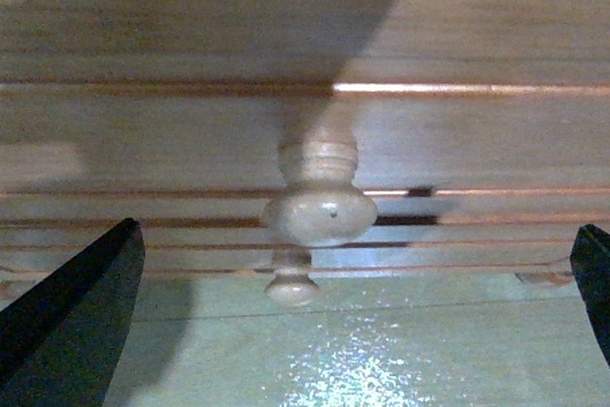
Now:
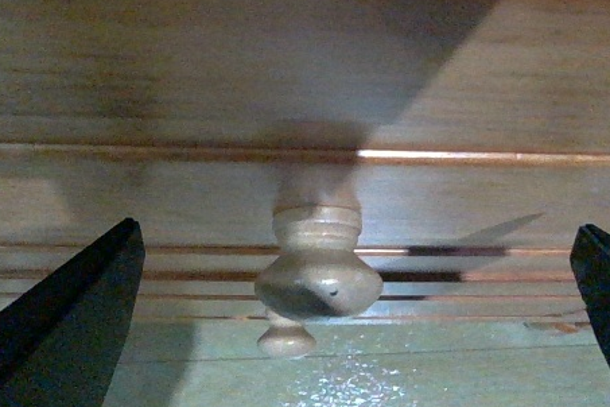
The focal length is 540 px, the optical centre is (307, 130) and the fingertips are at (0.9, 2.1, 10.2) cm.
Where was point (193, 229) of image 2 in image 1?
[200, 171]
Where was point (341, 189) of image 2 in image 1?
[337, 123]
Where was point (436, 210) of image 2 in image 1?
[425, 146]
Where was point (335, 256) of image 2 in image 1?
[334, 185]
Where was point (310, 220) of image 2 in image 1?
[311, 153]
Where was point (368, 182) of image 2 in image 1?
[360, 116]
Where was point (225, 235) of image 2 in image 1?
[231, 176]
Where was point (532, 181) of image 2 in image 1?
[509, 113]
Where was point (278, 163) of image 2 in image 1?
[277, 103]
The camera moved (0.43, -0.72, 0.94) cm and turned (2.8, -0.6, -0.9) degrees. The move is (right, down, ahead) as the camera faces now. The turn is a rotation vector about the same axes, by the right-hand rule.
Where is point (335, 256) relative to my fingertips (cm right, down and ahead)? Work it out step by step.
Same point in image 1: (334, 185)
Lens distortion: small
Without the rotation = (334, 185) rotated by (-2.8, 0.6, 0.9) degrees = (339, 212)
Shift in y = 212 − 256 = -44 px
Pixels from centre = 212 − 130 = 82 px
Depth = (focal length × move down − pixels from centre × move ahead) / shift = (540 × (-0.72) − 82 × 0.94) / (-44) = (-388.8 − 77.08) / (-44) = -465.88 / (-44) = 10.6 cm
Right of the camera = (x − centre x) × depth / focal length = (335 − 307) × 10.6 / 540 = 0.5 cm
Down from the camera = (y − centre y) × depth / focal length = (256 − 130) × 10.6 / 540 = 2.5 cm
Offset = (right, down, depth) − fingertips = (0.5, 2.5, 10.6) − (0.9, 2.1, 10.2) = (-0.4, 0.4, 0.4) cm
Is that point where the fingertips would close? yes
